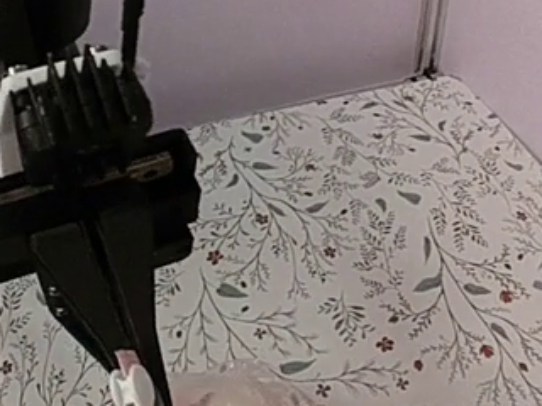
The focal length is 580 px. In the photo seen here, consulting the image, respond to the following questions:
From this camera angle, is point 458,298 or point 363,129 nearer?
point 458,298

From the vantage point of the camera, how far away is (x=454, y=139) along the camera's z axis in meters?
0.77

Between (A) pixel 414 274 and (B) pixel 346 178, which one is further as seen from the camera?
(B) pixel 346 178

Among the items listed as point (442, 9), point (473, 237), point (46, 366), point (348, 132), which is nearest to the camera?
point (46, 366)

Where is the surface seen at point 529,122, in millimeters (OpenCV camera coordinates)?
(359, -106, 742)

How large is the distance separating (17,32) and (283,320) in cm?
42.6

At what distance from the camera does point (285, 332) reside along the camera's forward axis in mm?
563

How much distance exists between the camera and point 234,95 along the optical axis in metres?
0.84

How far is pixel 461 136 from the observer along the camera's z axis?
77.3 centimetres

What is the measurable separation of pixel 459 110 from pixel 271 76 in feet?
0.93

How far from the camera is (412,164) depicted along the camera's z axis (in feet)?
2.41

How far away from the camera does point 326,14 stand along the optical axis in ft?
2.64

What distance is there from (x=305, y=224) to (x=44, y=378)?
33.2 centimetres

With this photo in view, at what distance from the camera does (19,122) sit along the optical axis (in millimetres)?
141

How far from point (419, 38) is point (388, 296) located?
1.612 feet

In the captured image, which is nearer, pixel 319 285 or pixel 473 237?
pixel 319 285

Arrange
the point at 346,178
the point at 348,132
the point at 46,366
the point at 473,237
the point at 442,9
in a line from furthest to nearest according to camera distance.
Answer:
the point at 442,9 > the point at 348,132 > the point at 346,178 > the point at 473,237 > the point at 46,366

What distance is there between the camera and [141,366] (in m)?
0.19

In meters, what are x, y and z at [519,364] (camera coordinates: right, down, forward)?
(0.250, 0.162, 0.530)

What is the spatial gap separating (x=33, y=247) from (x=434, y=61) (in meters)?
0.85

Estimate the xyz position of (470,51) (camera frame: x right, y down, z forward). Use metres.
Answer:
(0.306, -0.225, 0.825)

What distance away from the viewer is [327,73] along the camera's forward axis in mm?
879

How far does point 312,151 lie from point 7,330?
1.427 ft
